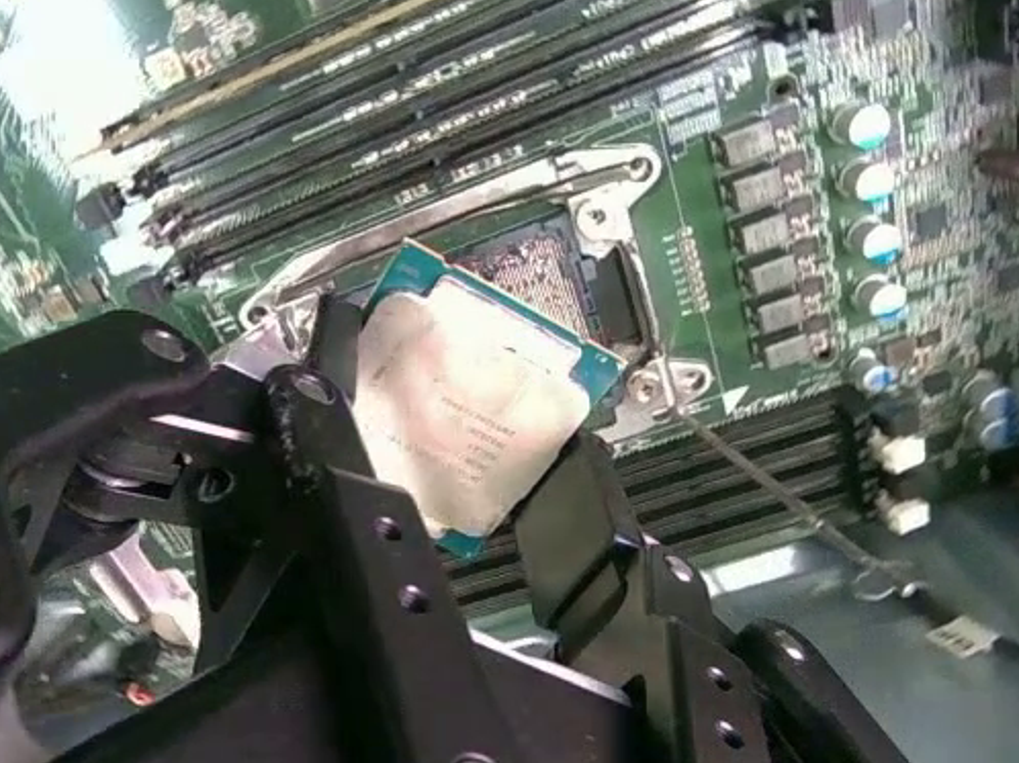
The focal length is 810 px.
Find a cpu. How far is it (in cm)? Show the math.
Pixel: (473, 379)
Endpoints: (358, 349), (549, 463)
Span in the image = √((549 - 358)² + (463 - 349)²) = 222 px
Physical span ≈ 4.1 cm
Depth = focal length · physical span / span in the image = 810 · 4.1 / 222 = 15.0 cm
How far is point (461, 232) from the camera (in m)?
0.186
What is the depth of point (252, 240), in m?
0.187
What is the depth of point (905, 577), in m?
0.210
